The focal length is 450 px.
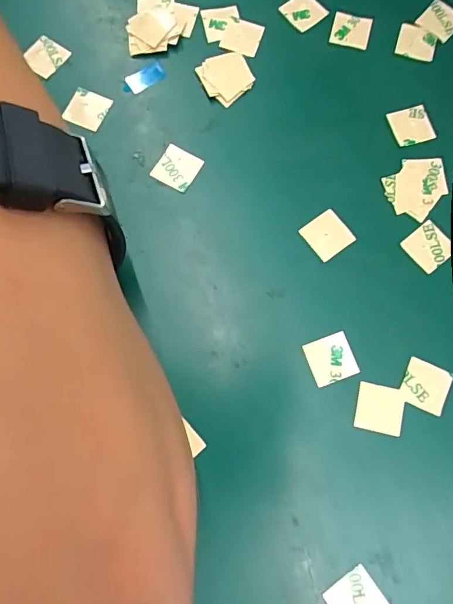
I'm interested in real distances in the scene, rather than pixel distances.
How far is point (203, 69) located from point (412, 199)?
96mm

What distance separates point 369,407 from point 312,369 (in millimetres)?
23

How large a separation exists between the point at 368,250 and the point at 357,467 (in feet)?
0.247

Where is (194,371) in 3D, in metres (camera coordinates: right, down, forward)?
(-0.011, 0.024, 0.155)

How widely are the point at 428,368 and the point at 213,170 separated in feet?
0.346

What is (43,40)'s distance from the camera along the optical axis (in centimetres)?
18.3

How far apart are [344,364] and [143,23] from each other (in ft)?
0.509

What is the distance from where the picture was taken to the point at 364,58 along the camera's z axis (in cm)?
18.4

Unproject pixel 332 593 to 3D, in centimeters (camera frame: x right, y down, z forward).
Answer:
(3.2, 9.0, 13.9)

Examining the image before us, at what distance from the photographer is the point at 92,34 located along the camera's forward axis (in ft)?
0.606

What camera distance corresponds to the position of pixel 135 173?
0.561ft

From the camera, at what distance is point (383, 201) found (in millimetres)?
171

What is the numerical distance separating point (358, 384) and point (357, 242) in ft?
0.168

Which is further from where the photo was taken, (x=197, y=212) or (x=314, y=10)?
(x=314, y=10)

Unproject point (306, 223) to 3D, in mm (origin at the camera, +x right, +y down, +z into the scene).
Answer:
(30, -29, 167)

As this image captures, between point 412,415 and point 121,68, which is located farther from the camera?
point 121,68

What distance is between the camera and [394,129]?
17.7 centimetres

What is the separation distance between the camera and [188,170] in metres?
0.171

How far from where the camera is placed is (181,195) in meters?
0.170

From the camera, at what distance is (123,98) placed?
7.05 inches
